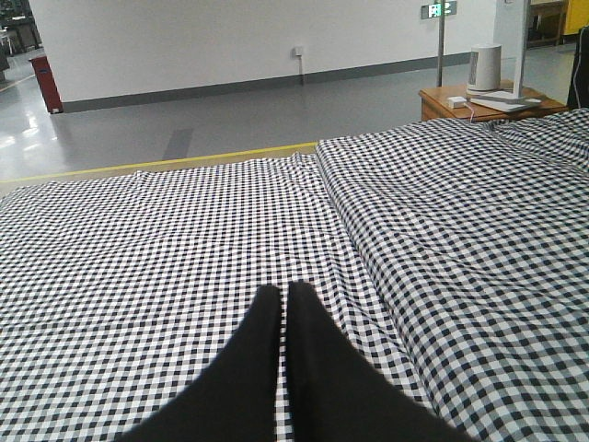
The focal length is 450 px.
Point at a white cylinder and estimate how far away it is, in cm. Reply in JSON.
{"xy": [485, 55], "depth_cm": 182.7}
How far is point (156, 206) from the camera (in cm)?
126.0
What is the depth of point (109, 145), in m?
3.624
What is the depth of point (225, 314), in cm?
81.5
